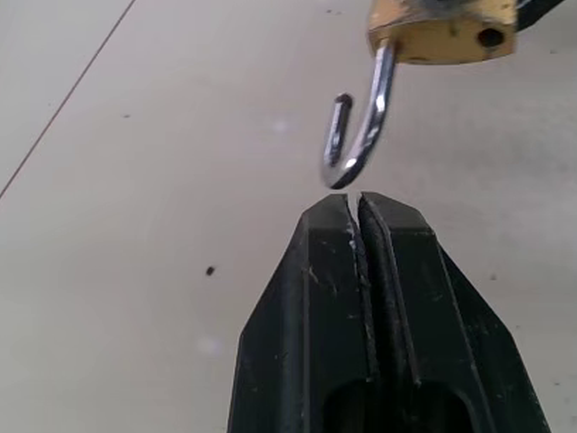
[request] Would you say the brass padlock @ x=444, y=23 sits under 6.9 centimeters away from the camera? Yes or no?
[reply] No.
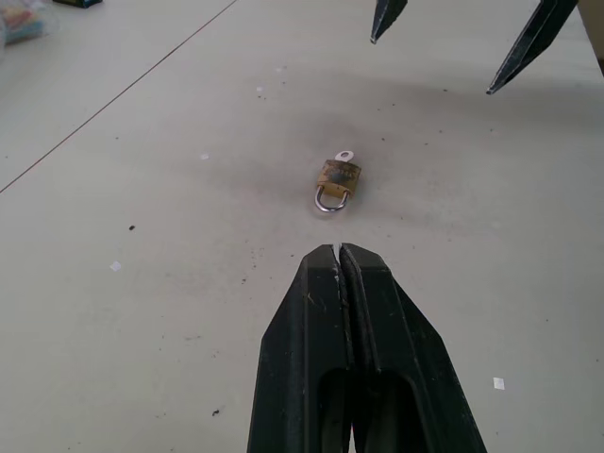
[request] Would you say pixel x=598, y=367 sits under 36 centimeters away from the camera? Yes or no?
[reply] Yes.
